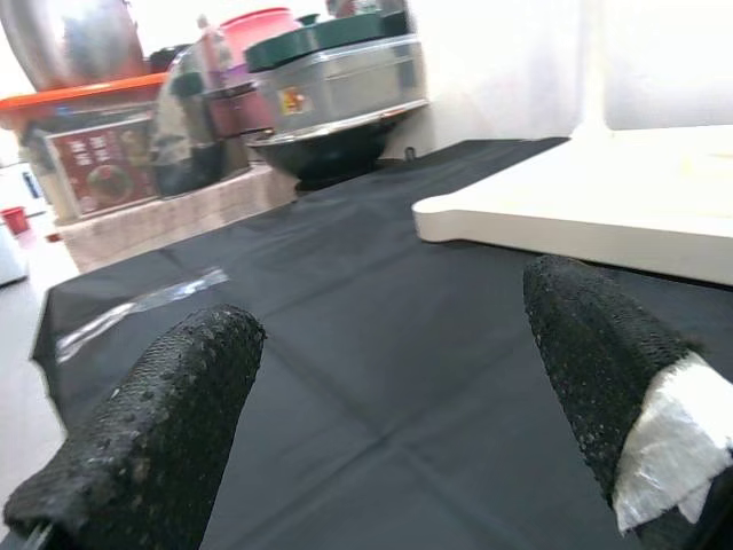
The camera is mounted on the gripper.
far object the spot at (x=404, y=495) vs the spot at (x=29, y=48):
The spot at (x=29, y=48).
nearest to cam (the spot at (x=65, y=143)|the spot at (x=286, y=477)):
The spot at (x=286, y=477).
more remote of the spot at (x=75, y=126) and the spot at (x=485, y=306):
The spot at (x=75, y=126).
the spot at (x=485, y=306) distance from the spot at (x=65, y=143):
105.4 cm.
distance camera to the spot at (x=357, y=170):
104.6 cm.
